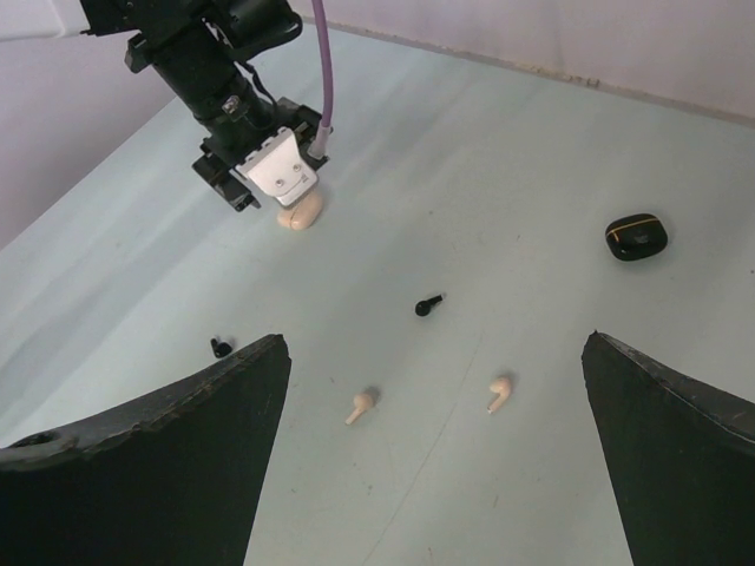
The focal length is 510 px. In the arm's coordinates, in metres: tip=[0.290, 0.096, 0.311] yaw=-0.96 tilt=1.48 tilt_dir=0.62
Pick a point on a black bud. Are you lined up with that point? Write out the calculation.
Black bud: pixel (424, 305)
Going straight down, the gripper lands at: (508, 518)
Gap right in the picture ≈ -0.066 m
Gap up in the picture ≈ 0.192 m
Picture right, in the arm's axes = (cos(yaw), sin(yaw)) = (cos(-0.96), sin(-0.96)) = (0.574, -0.819)
Picture up, in the arm's axes = (-sin(yaw), cos(yaw)) = (0.819, 0.574)
Move = gap right * picture right + gap up * picture up = -0.066 * (0.574, -0.819) + 0.192 * (0.819, 0.574) = (0.119, 0.164) m
Goal = tip + move = (0.290, 0.096) + (0.119, 0.164) = (0.409, 0.260) m
Distance to move = sqrt(0.119^2 + 0.164^2) = 0.203 m
Lined up (within 0.02 m)? 0.203 >= 0.02, so no
